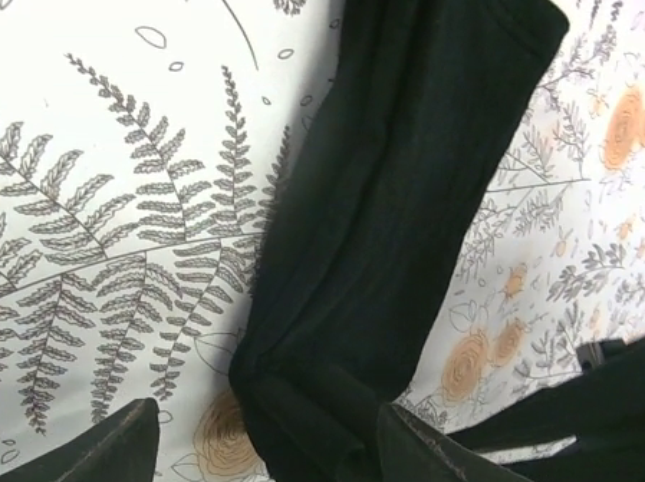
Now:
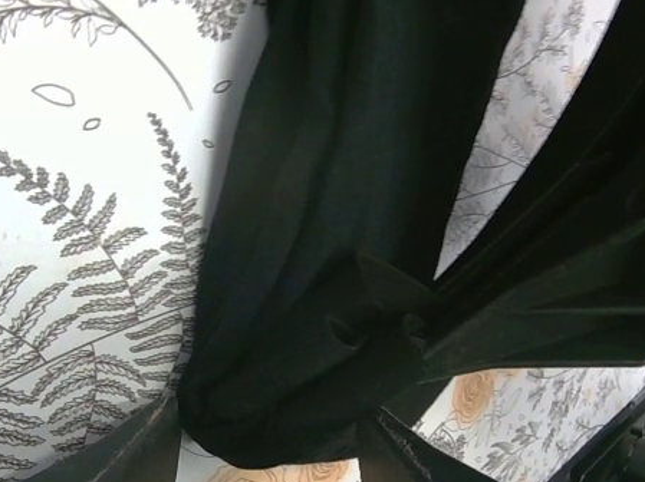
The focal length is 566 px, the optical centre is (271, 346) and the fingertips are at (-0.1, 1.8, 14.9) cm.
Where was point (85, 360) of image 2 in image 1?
[138, 265]
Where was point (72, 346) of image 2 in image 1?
[130, 250]
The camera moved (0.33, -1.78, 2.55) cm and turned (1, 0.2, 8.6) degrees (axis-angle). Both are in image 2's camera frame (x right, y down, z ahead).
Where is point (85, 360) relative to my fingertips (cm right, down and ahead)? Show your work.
Same point in image 1: (138, 265)
Lens distortion: small
With the camera's turn undone = (138, 265) rotated by (-1, -0.2, -8.6) degrees = (126, 296)
Parallax in y = 296 - 360 = -64 px
Pixels from centre = 296 - 346 = -50 px
Depth = (focal length · move down - pixels from centre · move ahead) / parallax = (566 · (-1.78) - (-50) · 2.55) / (-64) = (-1007.48 - (-127.5)) / (-64) = -879.98 / (-64) = 13.7 cm
Right of the camera = (x - centre x) · depth / focal length = (85 - 271) · 13.7 / 566 = -4.5 cm
Down from the camera = (y - centre y) · depth / focal length = (360 - 346) · 13.7 / 566 = 0.3 cm
From the fingertips = (right, down, depth) - fingertips = (-4.5, 0.3, 13.7) - (-0.1, 1.8, 14.9) = (-4.4, -1.5, -1.2) cm
Between the fingers? no
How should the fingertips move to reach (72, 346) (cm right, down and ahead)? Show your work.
Same point in image 1: (130, 250)
Lens distortion: small
With the camera's turn undone = (130, 250) rotated by (-1, -0.2, -8.6) degrees = (116, 282)
Parallax in y = 282 - 346 = -64 px
Pixels from centre = 282 - 346 = -64 px
Depth = (focal length · move down - pixels from centre · move ahead) / parallax = (566 · (-1.78) - (-64) · 2.55) / (-64) = (-1007.48 - (-163.2)) / (-64) = -844.28 / (-64) = 13.2 cm
Right of the camera = (x - centre x) · depth / focal length = (72 - 271) · 13.2 / 566 = -4.6 cm
Down from the camera = (y - centre y) · depth / focal length = (346 - 346) · 13.2 / 566 = 0.0 cm
From the fingertips = (right, down, depth) - fingertips = (-4.6, 0.0, 13.2) - (-0.1, 1.8, 14.9) = (-4.5, -1.8, -1.7) cm
Between the fingers? no
